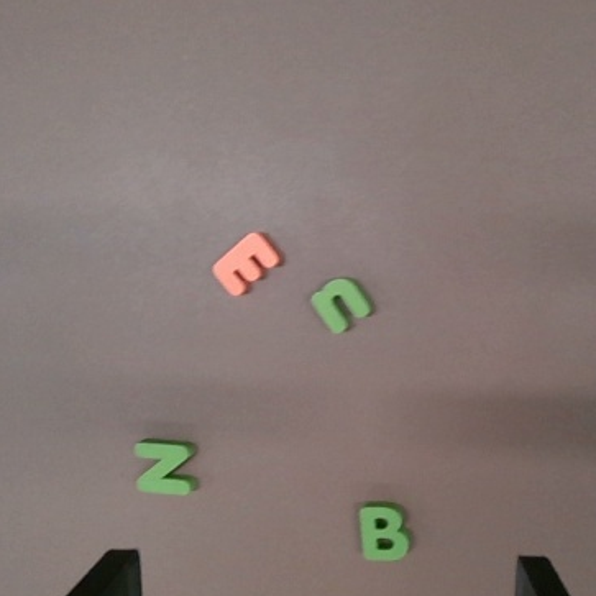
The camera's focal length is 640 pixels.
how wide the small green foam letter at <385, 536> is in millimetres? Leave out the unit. 26
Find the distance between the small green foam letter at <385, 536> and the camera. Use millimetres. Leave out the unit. 340
